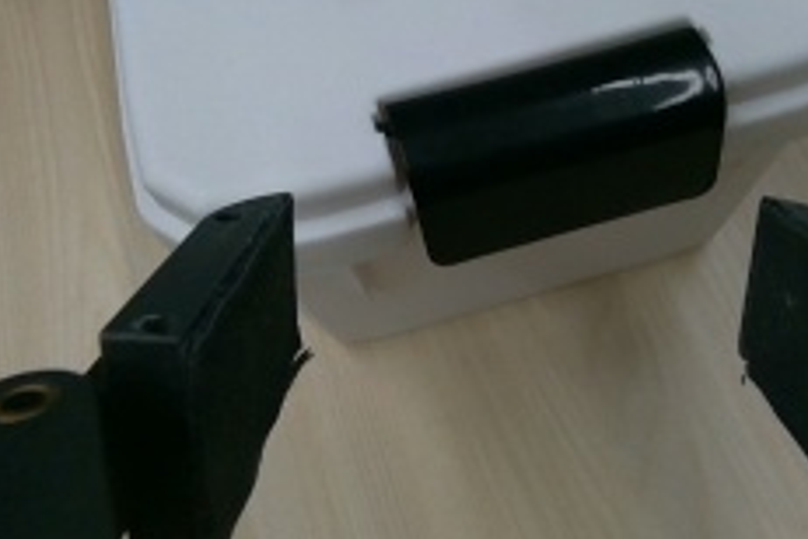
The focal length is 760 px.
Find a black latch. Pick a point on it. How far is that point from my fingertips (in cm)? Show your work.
Where the fingertips would meet: at (506, 232), depth: about 11.2 cm
Black latch: at (547, 148), depth: about 15.4 cm
Ahead = object depth - fingertip depth = 15.4 - 11.2 = 4.2 cm
Right of the fingertips: about 1.1 cm
Down from the fingertips: about -1.4 cm
Total distance = sqrt(ahead^2 + right^2 + down^2) = sqrt(4.2^2 + 1.1^2 + (-1.4)^2) = 4.6 cm
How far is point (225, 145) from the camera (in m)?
0.155
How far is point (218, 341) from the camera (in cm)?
7.3
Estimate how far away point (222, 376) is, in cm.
7.4
